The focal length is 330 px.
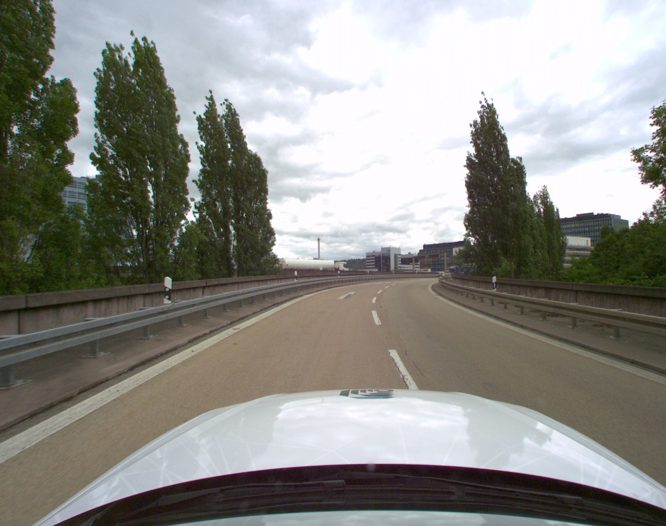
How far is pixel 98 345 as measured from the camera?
21.0ft

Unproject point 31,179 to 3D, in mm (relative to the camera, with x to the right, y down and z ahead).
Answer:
(-12696, -3496, 15255)

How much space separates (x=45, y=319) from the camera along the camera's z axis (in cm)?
595

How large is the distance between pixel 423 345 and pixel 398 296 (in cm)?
1194

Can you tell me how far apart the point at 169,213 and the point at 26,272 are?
932cm

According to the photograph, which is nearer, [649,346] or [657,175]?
[649,346]

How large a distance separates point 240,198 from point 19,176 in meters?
16.1

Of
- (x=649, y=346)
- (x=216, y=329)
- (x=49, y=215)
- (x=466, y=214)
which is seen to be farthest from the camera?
(x=466, y=214)

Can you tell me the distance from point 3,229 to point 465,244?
28.7 metres

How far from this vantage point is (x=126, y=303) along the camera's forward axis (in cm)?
796

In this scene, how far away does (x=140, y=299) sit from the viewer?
845 cm

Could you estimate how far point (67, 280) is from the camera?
1727 centimetres

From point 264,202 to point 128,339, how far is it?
26482 millimetres

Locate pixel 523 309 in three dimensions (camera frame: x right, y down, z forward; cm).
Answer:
(683, 165, 1113)

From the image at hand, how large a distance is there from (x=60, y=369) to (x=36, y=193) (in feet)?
46.9

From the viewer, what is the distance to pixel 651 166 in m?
8.98

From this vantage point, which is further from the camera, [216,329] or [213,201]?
[213,201]

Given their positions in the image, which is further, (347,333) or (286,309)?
(286,309)

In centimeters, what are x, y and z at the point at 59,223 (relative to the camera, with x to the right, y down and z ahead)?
(-1286, -184, 1689)

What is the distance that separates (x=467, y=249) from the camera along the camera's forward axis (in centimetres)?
2604

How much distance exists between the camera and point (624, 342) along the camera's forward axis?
19.7 feet

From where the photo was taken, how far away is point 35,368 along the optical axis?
5003 mm

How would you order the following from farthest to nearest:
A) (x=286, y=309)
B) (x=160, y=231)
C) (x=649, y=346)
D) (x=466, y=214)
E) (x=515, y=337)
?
(x=466, y=214) → (x=160, y=231) → (x=286, y=309) → (x=515, y=337) → (x=649, y=346)
